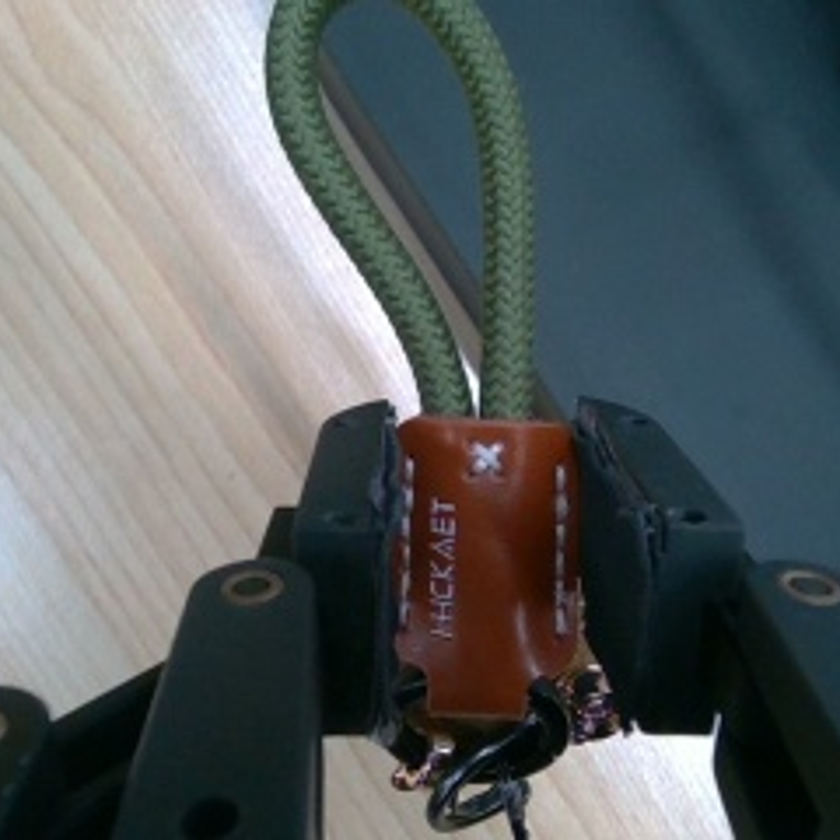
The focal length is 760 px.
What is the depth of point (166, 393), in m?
0.207
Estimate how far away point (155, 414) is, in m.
0.207
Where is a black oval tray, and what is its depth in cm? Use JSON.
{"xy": [799, 264], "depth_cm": 22.1}
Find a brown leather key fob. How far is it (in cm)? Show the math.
Position in the image: (474, 561)
Opposite edges: (488, 421), (488, 722)
Size in the image = 722 - 421 = 301 px
Actual size ≈ 3.6 cm
Depth = focal length * actual size / size in the image = 760 * 3.6 / 301 = 9.1 cm
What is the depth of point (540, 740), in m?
0.092
